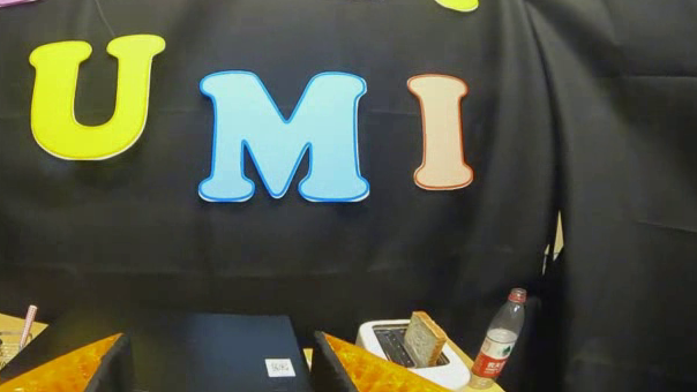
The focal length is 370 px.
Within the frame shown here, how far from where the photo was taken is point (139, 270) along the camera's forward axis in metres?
0.67

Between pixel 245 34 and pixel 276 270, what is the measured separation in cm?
58.7

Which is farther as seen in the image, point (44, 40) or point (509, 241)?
point (509, 241)

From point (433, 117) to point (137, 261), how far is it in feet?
2.47

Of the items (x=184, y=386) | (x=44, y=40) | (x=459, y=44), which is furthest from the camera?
(x=459, y=44)

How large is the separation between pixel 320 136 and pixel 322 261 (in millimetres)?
303

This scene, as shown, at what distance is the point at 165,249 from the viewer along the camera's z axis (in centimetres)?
68.2

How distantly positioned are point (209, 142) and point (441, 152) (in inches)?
20.66

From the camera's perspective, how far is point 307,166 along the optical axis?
0.77 metres

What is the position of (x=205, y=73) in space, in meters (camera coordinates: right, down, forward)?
(-0.280, -0.294, 0.686)

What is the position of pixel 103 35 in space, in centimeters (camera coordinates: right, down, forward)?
(-50.0, -41.0, 59.9)

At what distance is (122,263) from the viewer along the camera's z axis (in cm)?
65.3

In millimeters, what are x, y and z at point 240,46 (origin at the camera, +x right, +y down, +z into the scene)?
(-210, -365, 705)

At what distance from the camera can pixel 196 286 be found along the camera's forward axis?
709mm

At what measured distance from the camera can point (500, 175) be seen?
91.0cm

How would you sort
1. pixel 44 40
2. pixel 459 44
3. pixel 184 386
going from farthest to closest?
pixel 459 44
pixel 44 40
pixel 184 386

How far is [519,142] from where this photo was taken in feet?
2.97

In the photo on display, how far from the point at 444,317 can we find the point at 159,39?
1031 mm

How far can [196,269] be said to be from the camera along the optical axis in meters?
0.71

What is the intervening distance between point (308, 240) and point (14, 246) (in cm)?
66.6

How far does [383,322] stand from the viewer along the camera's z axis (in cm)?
59.9

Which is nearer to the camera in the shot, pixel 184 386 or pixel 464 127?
pixel 184 386
